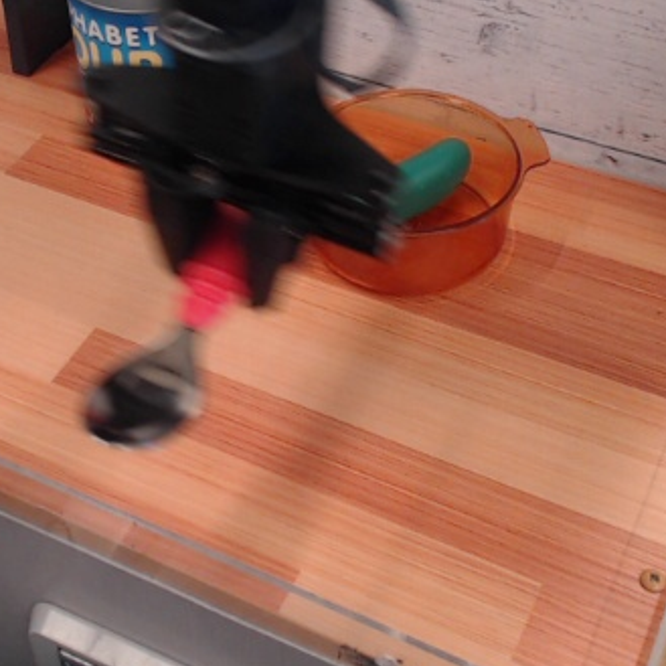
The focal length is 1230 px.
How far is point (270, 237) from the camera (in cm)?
35.6
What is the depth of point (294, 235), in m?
0.360
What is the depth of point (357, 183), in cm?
33.5
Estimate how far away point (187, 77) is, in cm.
32.7
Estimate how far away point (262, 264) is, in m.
0.368
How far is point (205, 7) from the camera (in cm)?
30.5
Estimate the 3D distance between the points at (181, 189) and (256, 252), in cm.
2.9
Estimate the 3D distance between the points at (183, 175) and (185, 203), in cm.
1.2
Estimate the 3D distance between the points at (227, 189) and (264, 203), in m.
0.019
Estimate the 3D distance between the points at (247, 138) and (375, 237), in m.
0.047
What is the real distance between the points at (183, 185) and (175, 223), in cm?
1.5
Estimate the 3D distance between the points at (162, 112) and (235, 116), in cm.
3.1
